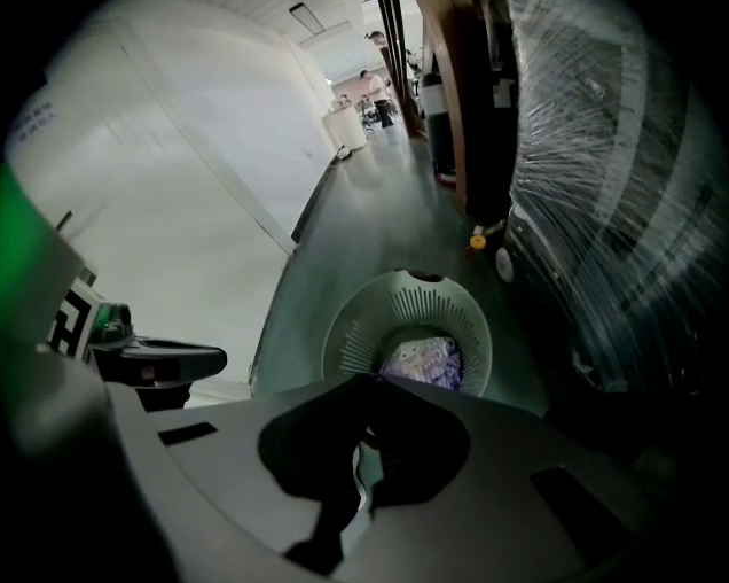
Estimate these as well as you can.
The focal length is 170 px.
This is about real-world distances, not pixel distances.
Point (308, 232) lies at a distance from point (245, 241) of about 0.540 metres.
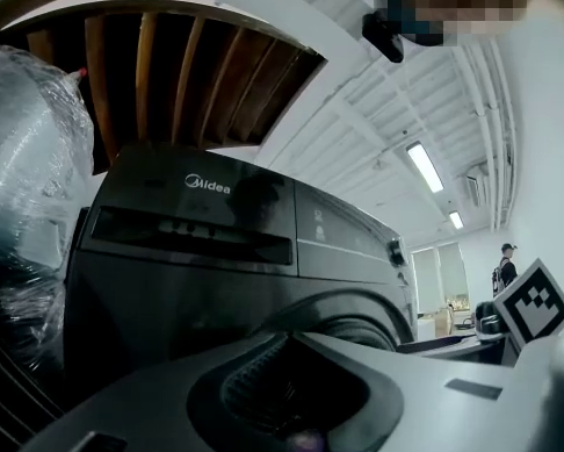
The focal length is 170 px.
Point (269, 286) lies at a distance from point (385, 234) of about 0.299 metres.
